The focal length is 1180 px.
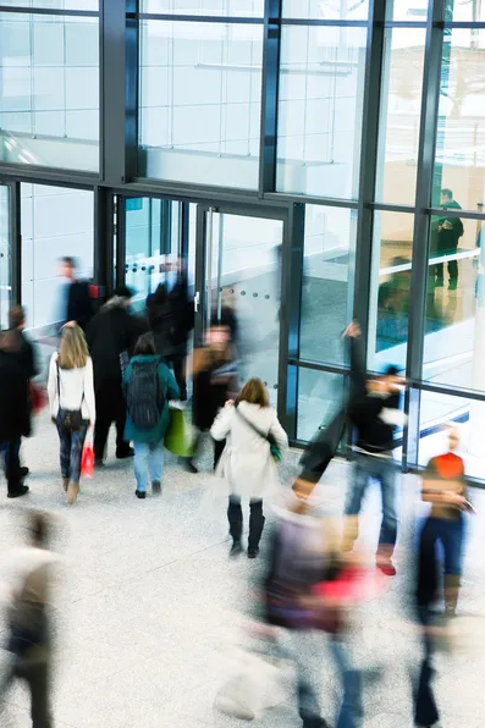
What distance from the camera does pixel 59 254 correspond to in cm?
1544

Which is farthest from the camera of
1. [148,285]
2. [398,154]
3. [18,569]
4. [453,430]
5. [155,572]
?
[148,285]

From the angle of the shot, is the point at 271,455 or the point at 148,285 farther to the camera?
the point at 148,285

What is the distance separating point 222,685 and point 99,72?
807 centimetres

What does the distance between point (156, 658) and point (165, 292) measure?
5991 millimetres

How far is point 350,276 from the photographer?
39.5ft

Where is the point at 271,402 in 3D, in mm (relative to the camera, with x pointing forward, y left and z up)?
(12805, -319, -418)

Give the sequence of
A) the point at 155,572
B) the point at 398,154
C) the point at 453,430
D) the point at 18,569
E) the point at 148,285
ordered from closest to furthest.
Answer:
the point at 18,569 < the point at 453,430 < the point at 155,572 < the point at 398,154 < the point at 148,285

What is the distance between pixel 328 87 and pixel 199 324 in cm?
302

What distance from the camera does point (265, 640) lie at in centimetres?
691

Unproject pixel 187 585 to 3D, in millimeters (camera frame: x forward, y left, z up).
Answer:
(9258, 432, -1743)

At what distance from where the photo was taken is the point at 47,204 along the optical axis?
50.2 ft

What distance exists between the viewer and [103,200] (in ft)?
45.1

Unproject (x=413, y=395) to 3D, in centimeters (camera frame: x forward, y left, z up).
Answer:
(1186, -172, -31)

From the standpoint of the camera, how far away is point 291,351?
1251 centimetres

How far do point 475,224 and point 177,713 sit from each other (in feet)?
19.3

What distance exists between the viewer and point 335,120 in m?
11.9

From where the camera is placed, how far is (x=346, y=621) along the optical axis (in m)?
6.70

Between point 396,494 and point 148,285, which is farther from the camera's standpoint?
point 148,285

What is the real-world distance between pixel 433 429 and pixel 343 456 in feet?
3.28

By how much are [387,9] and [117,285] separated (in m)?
4.59

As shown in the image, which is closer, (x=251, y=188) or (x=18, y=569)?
(x=18, y=569)

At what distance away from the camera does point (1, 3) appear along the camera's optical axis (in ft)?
46.9
